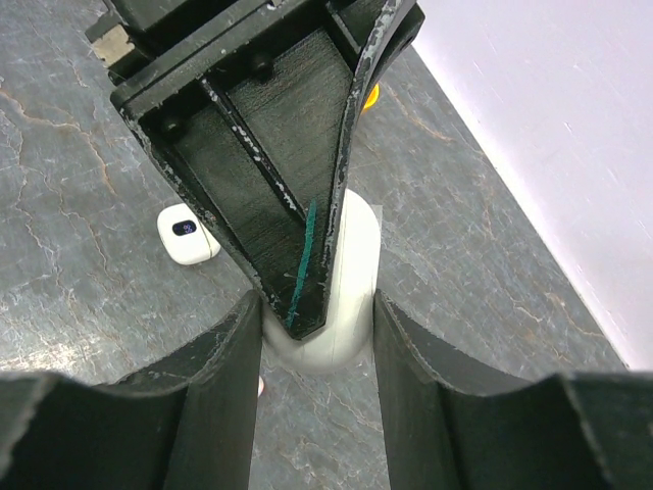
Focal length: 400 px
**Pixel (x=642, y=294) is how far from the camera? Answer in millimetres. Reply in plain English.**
The distance between the lens and pixel (x=642, y=294) is 518 millimetres.

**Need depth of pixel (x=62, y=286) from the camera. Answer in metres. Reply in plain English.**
Pixel (x=62, y=286) sits 0.288 metres from the camera.

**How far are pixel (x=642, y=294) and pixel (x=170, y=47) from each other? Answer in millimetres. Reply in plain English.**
The segment joining pixel (x=642, y=294) and pixel (x=170, y=47) has a length of 627 millimetres.

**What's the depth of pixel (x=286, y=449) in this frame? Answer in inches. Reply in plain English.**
Relative to the camera, pixel (x=286, y=449) sits at a depth of 11.8 inches.

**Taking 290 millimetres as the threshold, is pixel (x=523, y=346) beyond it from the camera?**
yes

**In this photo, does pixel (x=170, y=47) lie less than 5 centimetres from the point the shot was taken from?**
no

